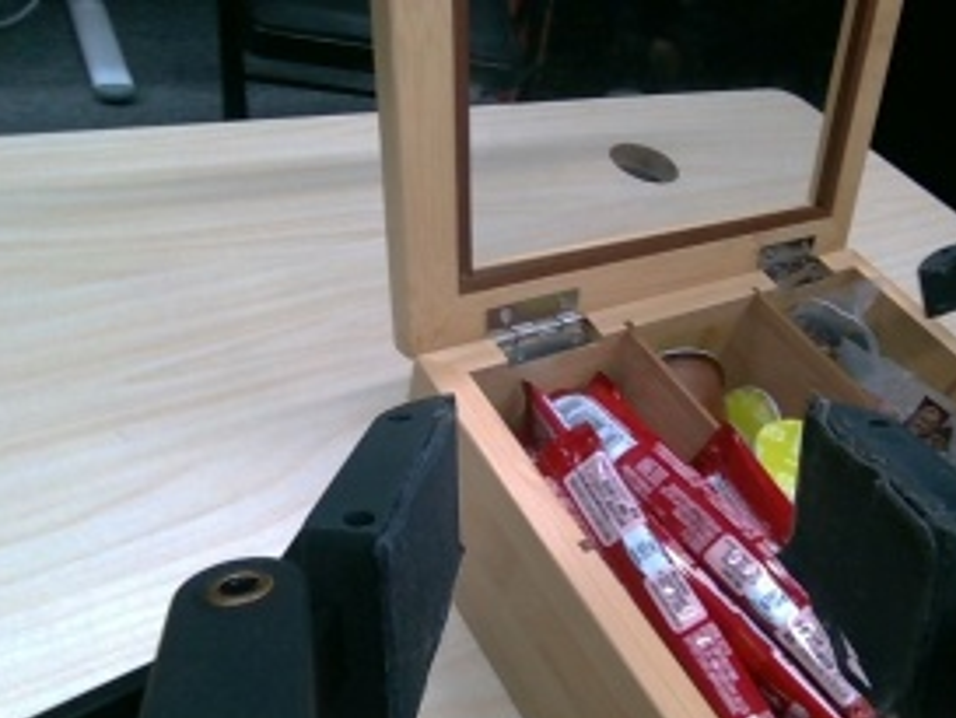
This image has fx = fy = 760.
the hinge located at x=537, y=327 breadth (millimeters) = 21
